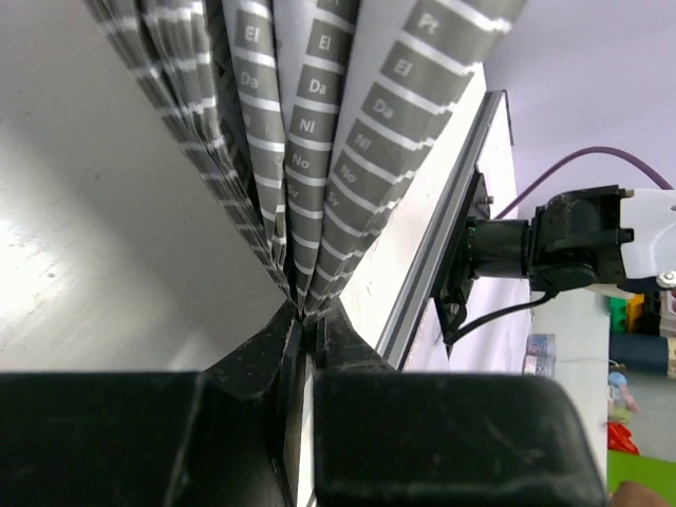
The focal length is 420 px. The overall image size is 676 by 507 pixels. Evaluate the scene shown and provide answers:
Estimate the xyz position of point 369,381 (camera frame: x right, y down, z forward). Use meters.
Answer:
(0.003, 0.010, 0.033)

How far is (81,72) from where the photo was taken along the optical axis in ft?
0.400

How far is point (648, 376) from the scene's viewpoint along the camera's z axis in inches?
79.58

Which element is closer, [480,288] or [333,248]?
[333,248]

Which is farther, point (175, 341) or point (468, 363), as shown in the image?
point (468, 363)

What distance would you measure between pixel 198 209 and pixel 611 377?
2.519m

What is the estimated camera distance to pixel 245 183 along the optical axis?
9.0 centimetres

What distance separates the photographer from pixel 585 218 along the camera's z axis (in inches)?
14.24

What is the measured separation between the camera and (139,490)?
0.098ft

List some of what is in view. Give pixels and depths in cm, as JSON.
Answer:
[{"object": "tabbed pages", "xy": [318, 127], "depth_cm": 7.9}]

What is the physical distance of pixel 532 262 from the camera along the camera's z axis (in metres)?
0.394

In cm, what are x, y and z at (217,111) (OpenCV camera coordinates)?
(-2.2, -2.8, 8.0)

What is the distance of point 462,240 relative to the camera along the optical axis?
433 mm

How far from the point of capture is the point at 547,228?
383 mm

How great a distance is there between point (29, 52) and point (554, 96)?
2.068 ft

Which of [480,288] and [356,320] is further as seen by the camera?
[480,288]

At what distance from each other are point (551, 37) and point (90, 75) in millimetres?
576
